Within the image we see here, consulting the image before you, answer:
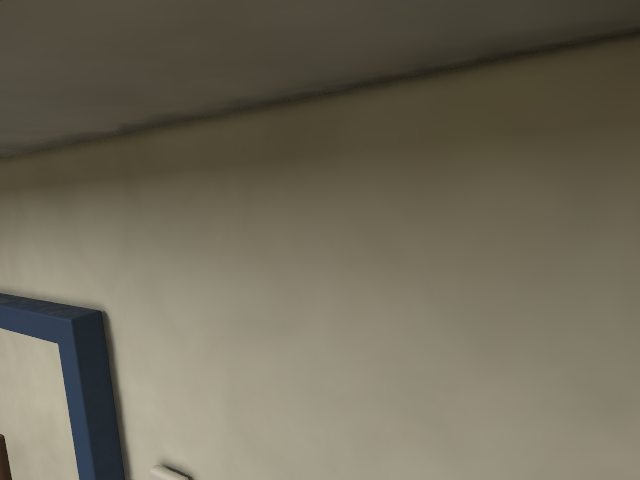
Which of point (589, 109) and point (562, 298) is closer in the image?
point (589, 109)

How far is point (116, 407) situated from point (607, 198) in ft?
6.251

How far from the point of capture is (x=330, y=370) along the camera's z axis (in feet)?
3.779

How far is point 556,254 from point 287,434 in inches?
36.69

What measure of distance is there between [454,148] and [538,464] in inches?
28.40

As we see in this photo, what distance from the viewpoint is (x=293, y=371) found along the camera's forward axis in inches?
48.10

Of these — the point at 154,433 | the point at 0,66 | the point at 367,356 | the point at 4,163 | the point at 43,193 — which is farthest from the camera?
the point at 4,163

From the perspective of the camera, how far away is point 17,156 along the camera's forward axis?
1.876 metres

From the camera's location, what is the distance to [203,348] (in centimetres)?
141.4

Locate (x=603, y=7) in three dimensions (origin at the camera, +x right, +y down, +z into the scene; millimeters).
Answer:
(412, -338, 594)

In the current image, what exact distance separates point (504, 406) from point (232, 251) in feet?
2.781

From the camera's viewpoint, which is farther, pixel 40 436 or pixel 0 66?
pixel 40 436

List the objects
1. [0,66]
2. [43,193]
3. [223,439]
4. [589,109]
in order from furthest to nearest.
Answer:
[43,193] → [223,439] → [589,109] → [0,66]

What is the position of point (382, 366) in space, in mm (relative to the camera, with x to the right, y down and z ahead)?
(163, 330, 1065)

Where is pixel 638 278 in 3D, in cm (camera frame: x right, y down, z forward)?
(59.4, 7.2, 76.1)

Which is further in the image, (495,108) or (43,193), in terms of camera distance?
(43,193)

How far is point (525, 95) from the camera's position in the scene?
81.1 cm

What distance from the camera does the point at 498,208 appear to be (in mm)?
866

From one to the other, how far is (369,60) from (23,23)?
54.2 centimetres

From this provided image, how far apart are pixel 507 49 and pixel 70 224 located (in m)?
1.734

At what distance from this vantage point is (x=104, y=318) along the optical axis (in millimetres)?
1704

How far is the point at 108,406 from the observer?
171.1 cm

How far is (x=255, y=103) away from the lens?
109.9 cm
